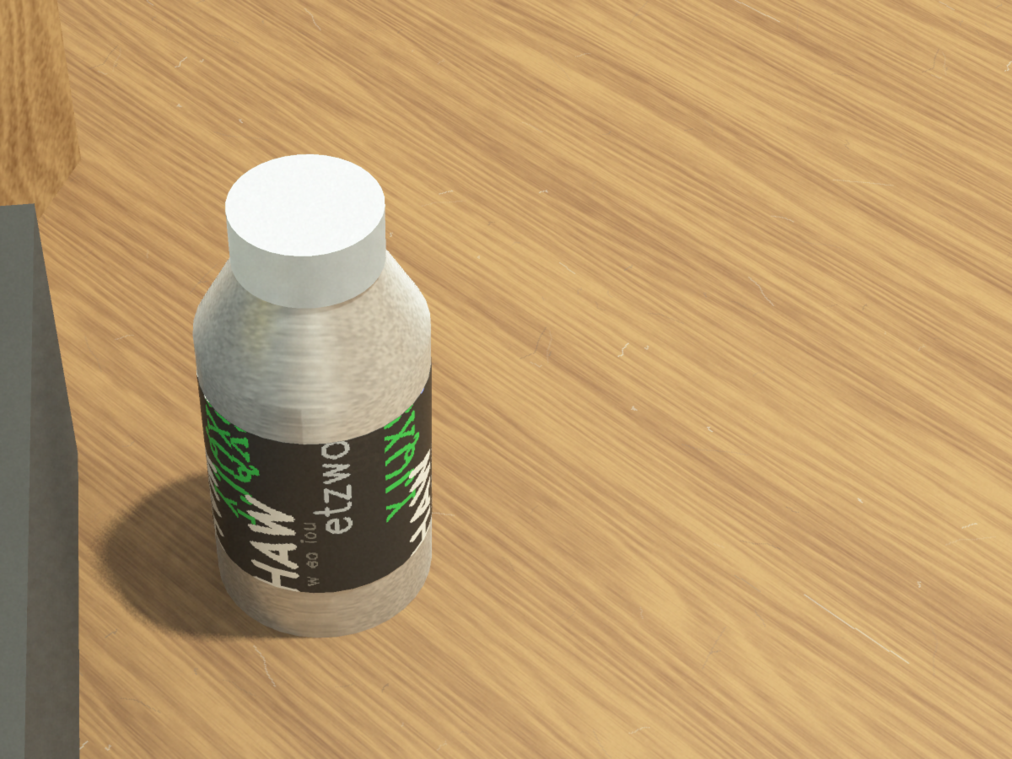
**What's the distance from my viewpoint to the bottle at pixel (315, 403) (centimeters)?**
about 40.0 centimeters

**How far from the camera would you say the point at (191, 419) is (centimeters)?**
about 49.5 centimeters

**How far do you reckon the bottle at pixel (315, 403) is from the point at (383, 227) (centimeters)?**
about 3.6 centimeters

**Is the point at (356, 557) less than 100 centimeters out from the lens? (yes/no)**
yes

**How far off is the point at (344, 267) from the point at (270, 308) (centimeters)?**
about 1.7 centimeters

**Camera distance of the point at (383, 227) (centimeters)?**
about 39.6 centimeters

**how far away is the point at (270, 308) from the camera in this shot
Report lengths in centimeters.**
about 39.6 centimeters

